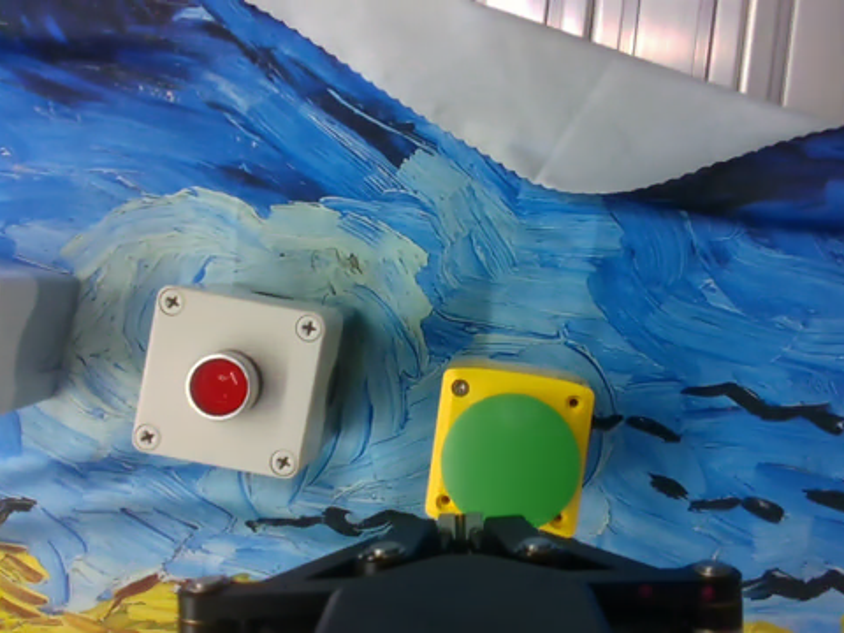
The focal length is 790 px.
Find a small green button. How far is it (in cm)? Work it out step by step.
Pixel: (510, 449)
Opposite edges: (443, 445), (578, 468)
Apparent span = √((578 - 443)² + (468 - 445)²) = 137 px
True span ≈ 5.8 cm
Distance from the camera = focal length · true span / apparent span = 790 · 5.8 / 137 = 33.4 cm
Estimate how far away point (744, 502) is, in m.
0.42
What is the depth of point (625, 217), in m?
0.41
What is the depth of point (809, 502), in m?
0.42
